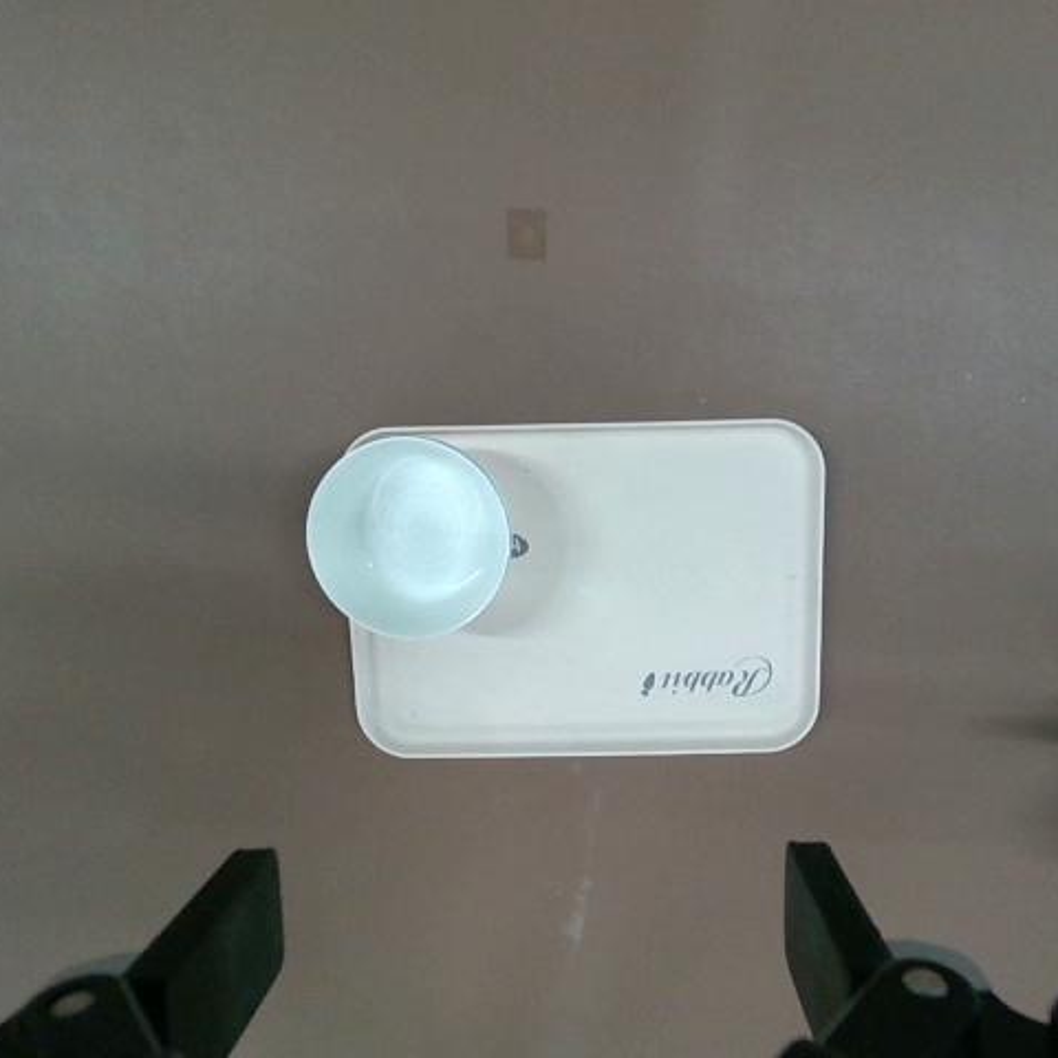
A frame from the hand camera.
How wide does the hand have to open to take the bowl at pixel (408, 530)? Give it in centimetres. 12.0 cm
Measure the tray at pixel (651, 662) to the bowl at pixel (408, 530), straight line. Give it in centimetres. 18.0 cm
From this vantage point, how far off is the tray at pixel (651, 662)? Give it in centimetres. 56.8 cm
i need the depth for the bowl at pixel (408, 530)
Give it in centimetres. 53.6 cm
